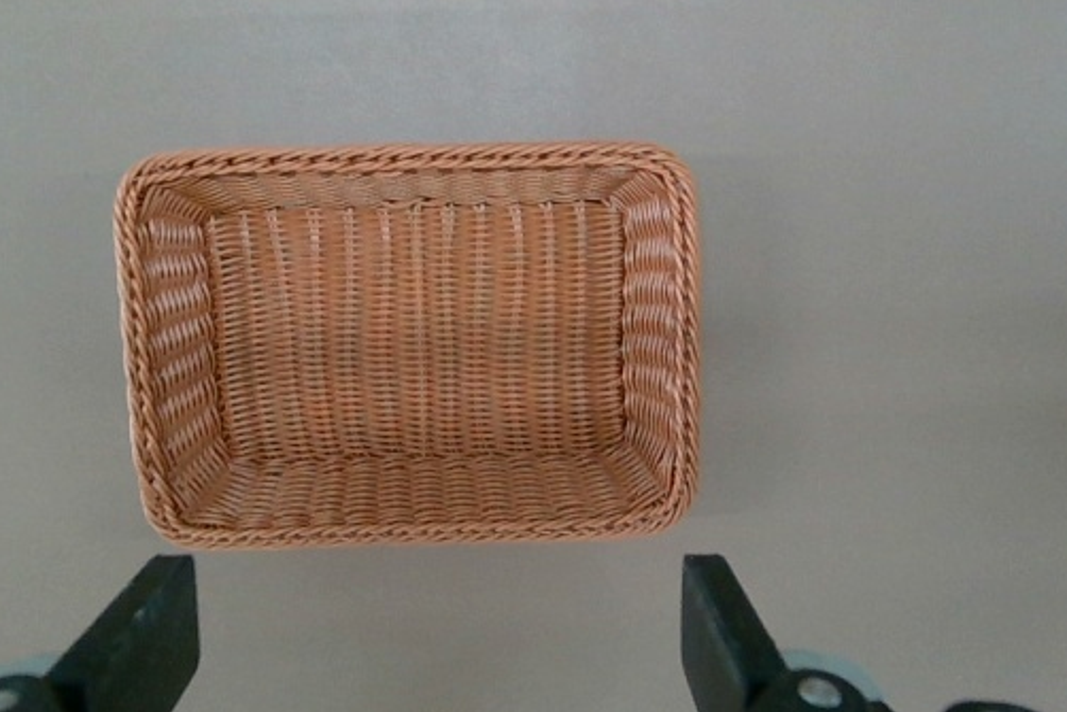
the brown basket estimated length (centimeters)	33.7
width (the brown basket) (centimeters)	23.8
